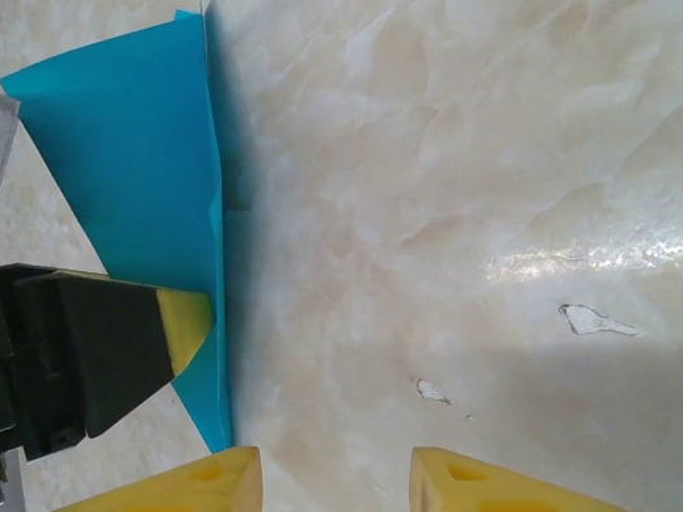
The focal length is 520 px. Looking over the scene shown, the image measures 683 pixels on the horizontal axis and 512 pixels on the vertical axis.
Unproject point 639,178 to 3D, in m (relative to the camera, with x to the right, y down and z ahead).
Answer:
(0.063, -0.016, 0.110)

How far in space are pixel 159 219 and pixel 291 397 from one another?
0.092 meters

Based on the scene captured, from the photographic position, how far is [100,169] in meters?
0.210

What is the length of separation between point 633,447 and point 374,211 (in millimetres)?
94

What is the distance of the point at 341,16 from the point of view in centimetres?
16.8

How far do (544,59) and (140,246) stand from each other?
0.167 m

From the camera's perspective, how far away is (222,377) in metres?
0.227

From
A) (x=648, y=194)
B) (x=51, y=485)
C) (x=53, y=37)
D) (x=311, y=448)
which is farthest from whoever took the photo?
(x=51, y=485)

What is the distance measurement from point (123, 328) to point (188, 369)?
2.11 inches

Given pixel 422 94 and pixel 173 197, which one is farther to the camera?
pixel 173 197

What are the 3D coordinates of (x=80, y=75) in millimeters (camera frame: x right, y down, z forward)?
(-105, -73, 207)

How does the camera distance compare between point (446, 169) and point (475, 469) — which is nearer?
point (475, 469)

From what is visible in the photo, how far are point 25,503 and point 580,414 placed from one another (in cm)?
68.9

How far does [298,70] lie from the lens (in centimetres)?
18.5

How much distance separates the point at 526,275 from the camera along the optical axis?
0.129 meters

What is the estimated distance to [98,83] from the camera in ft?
0.683

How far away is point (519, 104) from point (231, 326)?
15.4 cm

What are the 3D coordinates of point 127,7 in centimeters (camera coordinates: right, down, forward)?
(-11.5, -13.5, 28.0)

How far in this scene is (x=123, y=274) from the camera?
0.711 ft

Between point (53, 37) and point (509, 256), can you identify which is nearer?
point (509, 256)

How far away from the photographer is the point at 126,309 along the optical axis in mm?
185

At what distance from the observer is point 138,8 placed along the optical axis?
270mm

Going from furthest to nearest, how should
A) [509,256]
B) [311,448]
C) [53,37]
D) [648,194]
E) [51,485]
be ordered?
1. [51,485]
2. [53,37]
3. [311,448]
4. [509,256]
5. [648,194]
